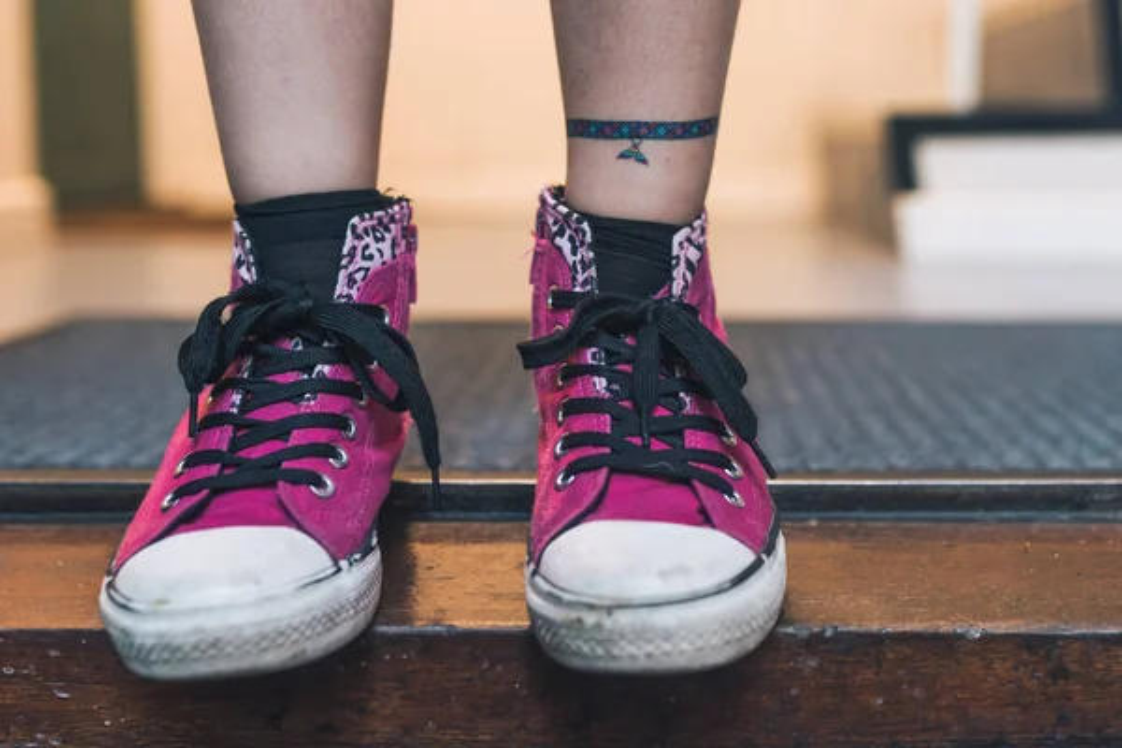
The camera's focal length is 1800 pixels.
What's the camera depth reading for the white rubber toe cap at 219,567, in cm? Just the number.
62.6
Give an estimate of the distance between the white rubber toe cap at 219,567 and the surface at 363,277. I need it in cm. Just the number.
14.5
Are the camera and the white rubber sole at 247,627 separated by more than 81 cm?
No.
Is it more than 130 cm from the camera to the pink high-top sneaker at 644,470?
No.
Would the surface at 855,636 be more than 90 cm from the camera in this shot?
No.
Depth estimate for the surface at 363,277, please. I need it in cm. Just the number.
71.6
What's the distance to the surface at 365,417 from the camera position, in cm? Just the number.
70.7
